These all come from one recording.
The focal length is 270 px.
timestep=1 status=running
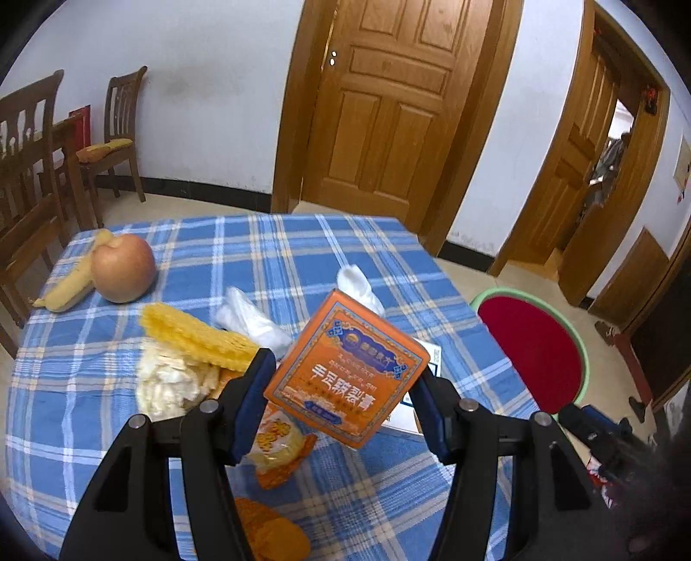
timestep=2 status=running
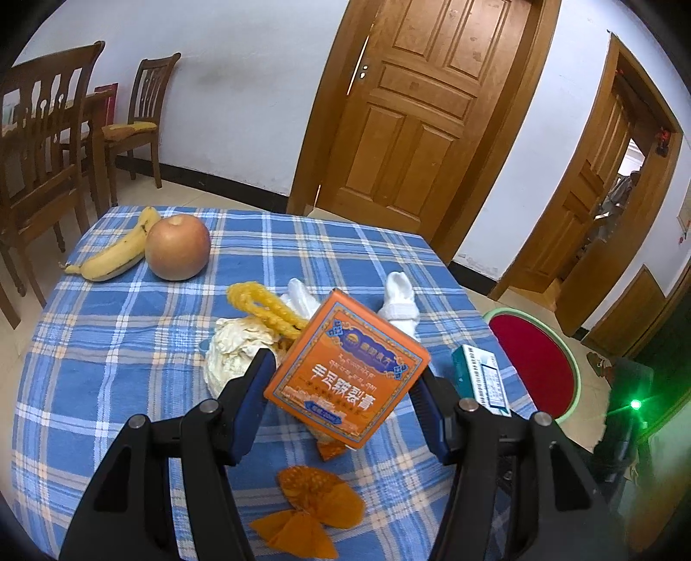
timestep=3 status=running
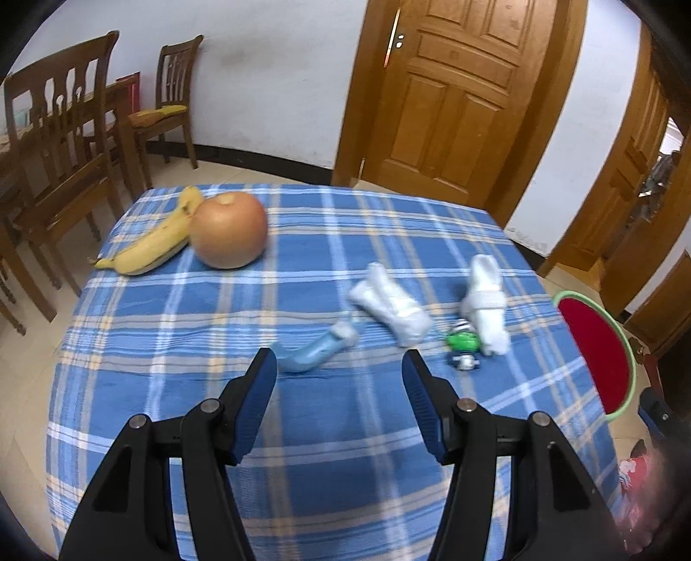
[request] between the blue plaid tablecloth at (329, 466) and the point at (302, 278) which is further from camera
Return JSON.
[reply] {"estimate": "point at (302, 278)"}
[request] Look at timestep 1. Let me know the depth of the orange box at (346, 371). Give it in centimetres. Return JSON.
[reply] {"estimate_cm": 9.3}
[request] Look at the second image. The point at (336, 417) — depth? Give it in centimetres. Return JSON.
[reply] {"estimate_cm": 9.3}
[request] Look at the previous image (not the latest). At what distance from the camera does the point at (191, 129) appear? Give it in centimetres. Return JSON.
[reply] {"estimate_cm": 123.1}
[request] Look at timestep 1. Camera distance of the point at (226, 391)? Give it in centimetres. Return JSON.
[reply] {"estimate_cm": 8.2}
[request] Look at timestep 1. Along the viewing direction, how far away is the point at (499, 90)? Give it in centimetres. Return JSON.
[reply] {"estimate_cm": 80.4}
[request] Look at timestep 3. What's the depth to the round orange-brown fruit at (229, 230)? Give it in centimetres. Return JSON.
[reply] {"estimate_cm": 19.0}
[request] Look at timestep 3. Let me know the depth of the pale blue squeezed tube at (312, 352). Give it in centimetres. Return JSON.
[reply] {"estimate_cm": 18.3}
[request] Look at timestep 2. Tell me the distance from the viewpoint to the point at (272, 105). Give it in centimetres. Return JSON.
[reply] {"estimate_cm": 111.1}
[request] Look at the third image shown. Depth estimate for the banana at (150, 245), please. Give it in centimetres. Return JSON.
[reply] {"estimate_cm": 19.2}
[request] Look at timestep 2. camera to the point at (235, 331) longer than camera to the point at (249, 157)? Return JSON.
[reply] {"estimate": false}
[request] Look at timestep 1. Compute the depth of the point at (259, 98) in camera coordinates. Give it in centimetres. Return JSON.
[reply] {"estimate_cm": 102.2}
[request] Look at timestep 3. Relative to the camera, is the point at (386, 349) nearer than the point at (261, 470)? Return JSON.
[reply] {"estimate": false}
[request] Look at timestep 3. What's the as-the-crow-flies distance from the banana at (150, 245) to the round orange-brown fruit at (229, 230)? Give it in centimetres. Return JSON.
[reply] {"estimate_cm": 8.5}
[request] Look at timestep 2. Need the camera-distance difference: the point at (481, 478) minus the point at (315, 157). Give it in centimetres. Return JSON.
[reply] {"estimate_cm": -123.1}
